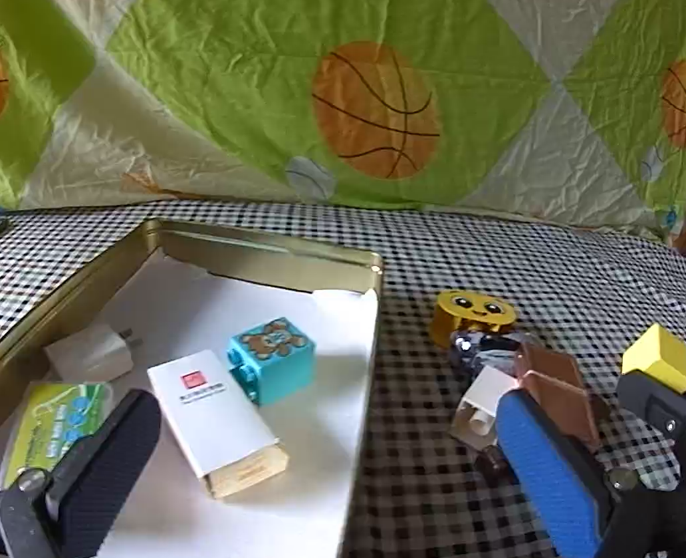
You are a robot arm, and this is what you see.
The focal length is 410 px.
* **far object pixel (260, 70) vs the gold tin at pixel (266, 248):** pixel (260, 70)
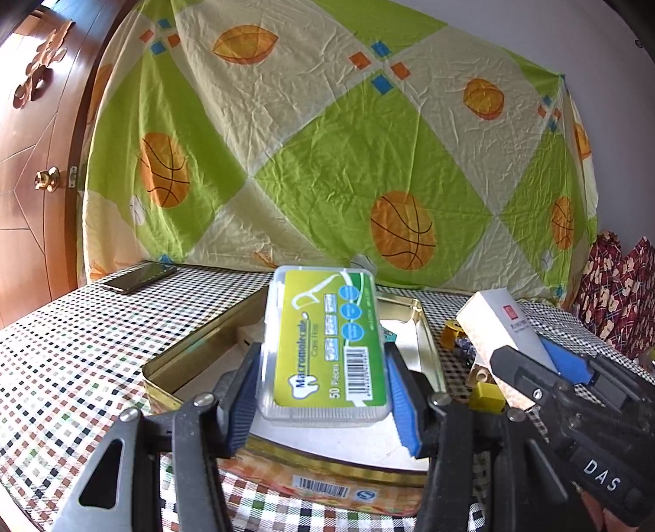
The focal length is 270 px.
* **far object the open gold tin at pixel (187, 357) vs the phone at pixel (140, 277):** the phone
